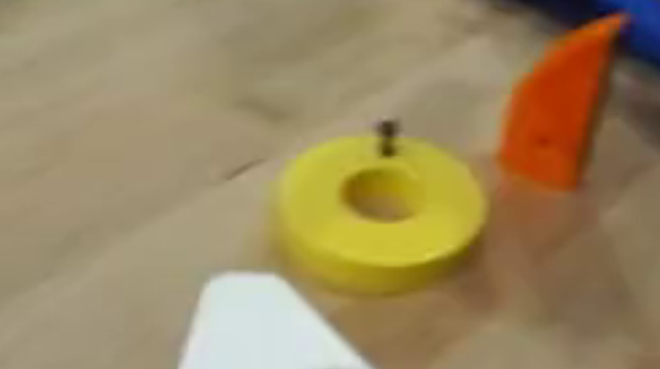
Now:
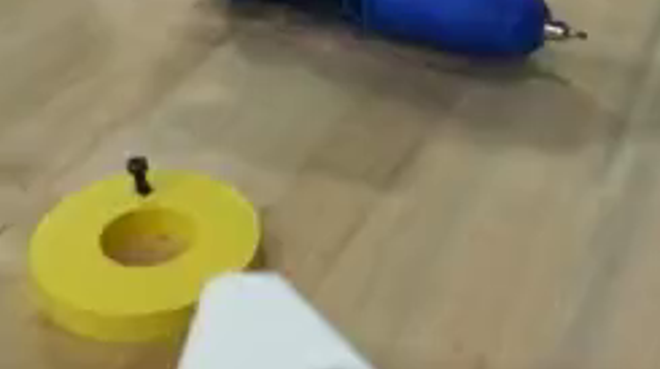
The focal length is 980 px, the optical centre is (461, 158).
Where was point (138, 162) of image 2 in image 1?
[389, 126]
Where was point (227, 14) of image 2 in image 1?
[488, 8]
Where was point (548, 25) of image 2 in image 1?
out of view
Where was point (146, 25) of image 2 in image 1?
[413, 4]
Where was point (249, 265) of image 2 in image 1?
[469, 239]
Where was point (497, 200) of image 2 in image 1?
out of view
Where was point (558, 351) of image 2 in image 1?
out of view
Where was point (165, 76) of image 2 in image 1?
[422, 53]
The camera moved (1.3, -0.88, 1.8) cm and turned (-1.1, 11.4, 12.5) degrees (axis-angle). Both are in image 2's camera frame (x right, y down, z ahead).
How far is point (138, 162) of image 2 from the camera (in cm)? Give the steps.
In image 1: (389, 126)
Lens distortion: small
Without the rotation = (389, 126) rotated by (1.1, -11.4, -12.5) degrees = (181, 144)
Shift in x = 181 - 138 = 43 px
Pixels from centre = 181 - 461 = -280 px
Depth = (focal length × move right - pixels from centre × move ahead) / shift = (980 × 1.3 - (-280) × 1.8) / 43 = (1274 - (-504)) / 43 = 1778 / 43 = 41.3 cm
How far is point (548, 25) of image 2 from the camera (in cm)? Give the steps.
In image 1: out of view, so can't triangulate
Depth by eye ≈ 56.5 cm
